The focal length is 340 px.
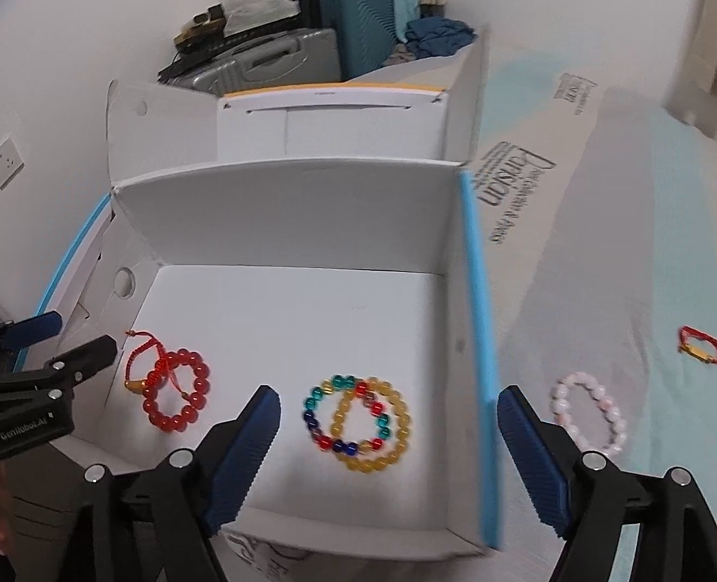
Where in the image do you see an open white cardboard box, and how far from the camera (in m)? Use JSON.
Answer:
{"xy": [296, 205], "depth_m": 0.271}

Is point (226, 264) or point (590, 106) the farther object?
point (590, 106)

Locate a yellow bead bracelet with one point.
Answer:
[399, 430]

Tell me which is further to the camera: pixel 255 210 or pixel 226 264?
pixel 226 264

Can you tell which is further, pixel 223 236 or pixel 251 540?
pixel 223 236

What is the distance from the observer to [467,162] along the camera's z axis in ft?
0.717

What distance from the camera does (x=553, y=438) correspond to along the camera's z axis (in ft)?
0.239

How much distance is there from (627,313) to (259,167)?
373mm

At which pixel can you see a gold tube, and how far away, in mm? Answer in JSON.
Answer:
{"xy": [135, 386], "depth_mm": 258}

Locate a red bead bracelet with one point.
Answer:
(198, 386)

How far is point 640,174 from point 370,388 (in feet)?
2.028

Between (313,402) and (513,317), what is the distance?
18.5cm

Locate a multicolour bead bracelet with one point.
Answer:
(312, 413)

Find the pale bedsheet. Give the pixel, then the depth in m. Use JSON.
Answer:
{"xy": [656, 195], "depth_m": 0.393}

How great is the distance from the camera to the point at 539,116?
56.6 centimetres

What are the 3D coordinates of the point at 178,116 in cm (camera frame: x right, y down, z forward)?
(-24.3, -23.0, 35.3)

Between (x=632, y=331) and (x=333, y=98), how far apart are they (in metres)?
0.468

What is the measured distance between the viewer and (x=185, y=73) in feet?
1.890

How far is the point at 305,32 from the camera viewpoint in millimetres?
682

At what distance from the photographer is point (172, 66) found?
1.869ft

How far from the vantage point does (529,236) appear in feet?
1.107

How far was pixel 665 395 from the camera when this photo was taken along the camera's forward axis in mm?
202

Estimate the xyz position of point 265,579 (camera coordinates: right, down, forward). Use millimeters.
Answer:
(-87, 239, 196)
